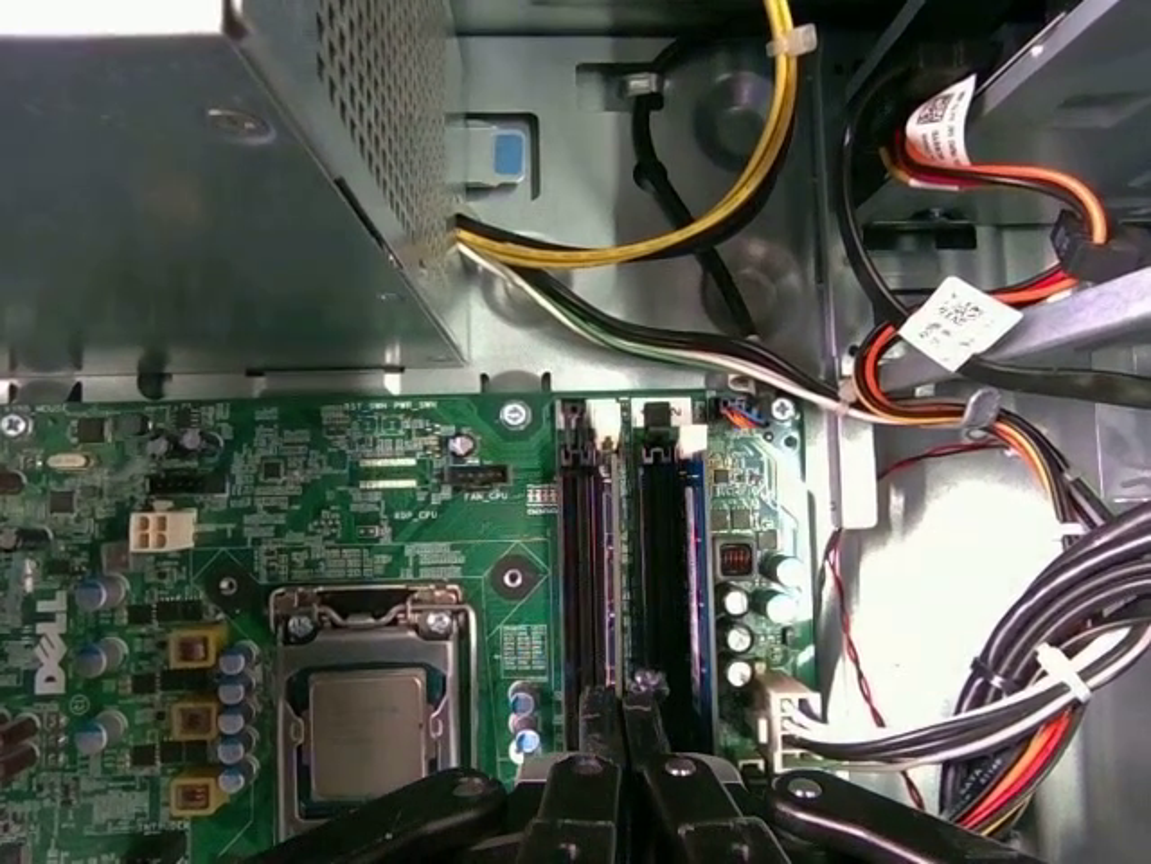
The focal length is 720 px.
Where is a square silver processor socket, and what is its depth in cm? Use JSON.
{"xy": [365, 711], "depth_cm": 18.1}
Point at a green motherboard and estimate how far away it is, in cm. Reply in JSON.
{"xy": [281, 607], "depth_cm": 18.5}
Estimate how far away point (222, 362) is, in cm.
18.3
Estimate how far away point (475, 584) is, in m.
0.19
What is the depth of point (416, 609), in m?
0.19
